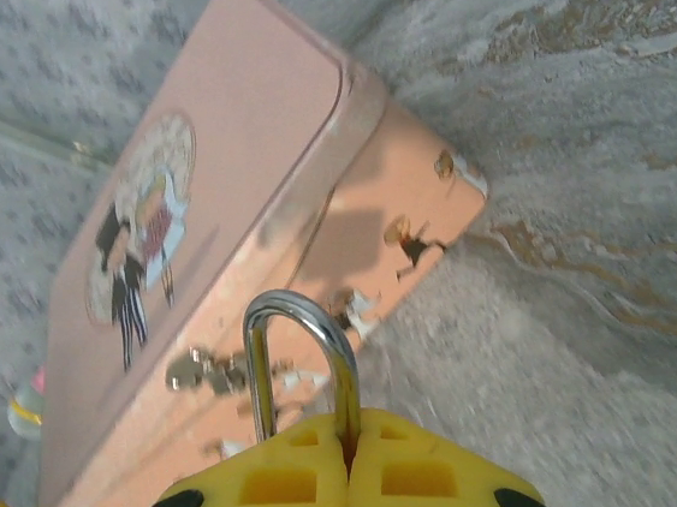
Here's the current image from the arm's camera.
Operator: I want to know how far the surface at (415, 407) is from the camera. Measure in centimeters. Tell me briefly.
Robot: The camera sees the surface at (415, 407) at a depth of 18.8 cm.
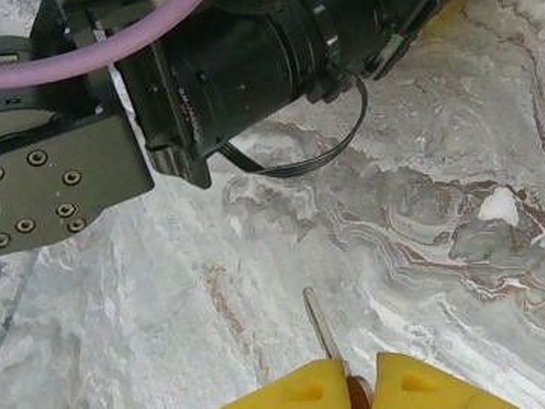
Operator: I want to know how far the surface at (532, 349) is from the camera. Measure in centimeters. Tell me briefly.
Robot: The camera sees the surface at (532, 349) at a depth of 23.7 cm.
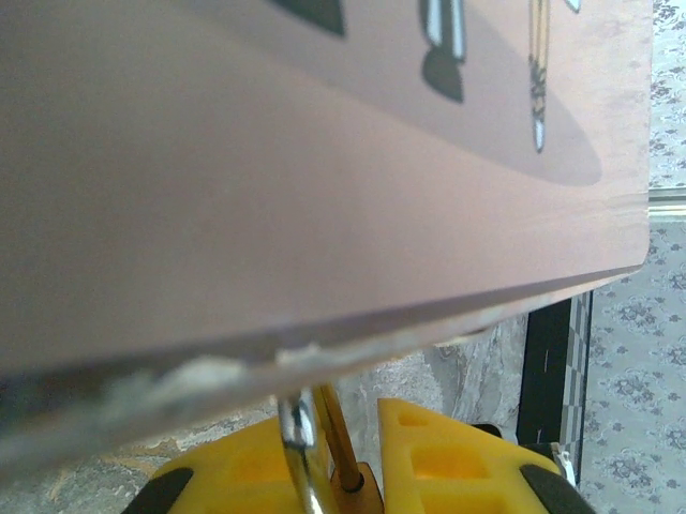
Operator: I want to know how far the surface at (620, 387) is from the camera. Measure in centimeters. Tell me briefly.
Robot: The camera sees the surface at (620, 387) at a depth of 60.1 cm.
